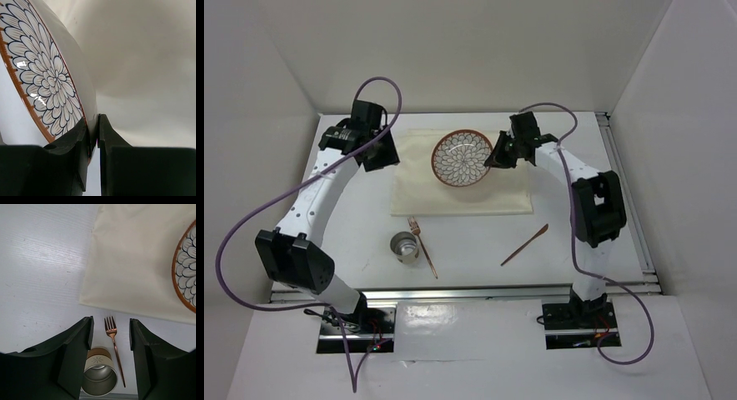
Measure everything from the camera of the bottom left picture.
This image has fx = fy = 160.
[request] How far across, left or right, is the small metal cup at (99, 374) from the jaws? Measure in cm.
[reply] Left: 3.5 cm
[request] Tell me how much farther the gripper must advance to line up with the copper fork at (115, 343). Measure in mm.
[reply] Around 92 mm
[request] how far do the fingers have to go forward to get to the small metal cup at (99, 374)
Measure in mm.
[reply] Around 30 mm
